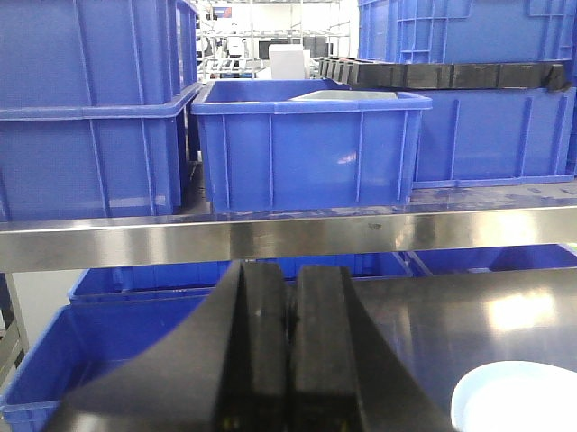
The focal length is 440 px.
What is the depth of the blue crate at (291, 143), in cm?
63.6
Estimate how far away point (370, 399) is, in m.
0.068
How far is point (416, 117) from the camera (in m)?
0.641
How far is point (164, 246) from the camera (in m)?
0.623
